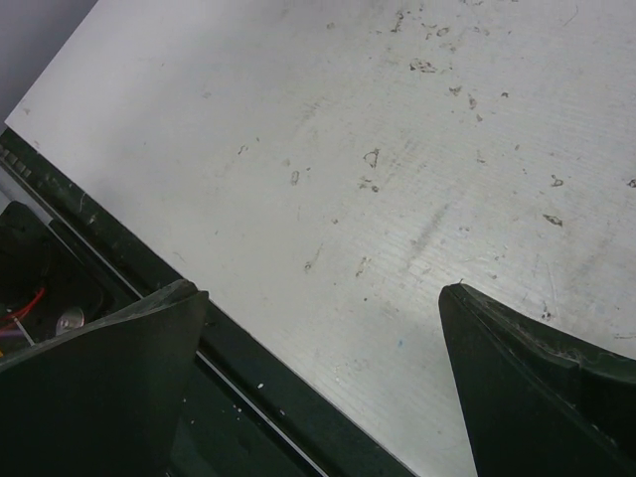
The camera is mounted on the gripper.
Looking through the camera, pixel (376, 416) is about 24 centimetres away.
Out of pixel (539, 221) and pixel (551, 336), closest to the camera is pixel (551, 336).
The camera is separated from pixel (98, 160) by 43 centimetres.
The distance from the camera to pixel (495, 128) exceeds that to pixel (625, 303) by 6 centimetres.
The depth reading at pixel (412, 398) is 23 centimetres.
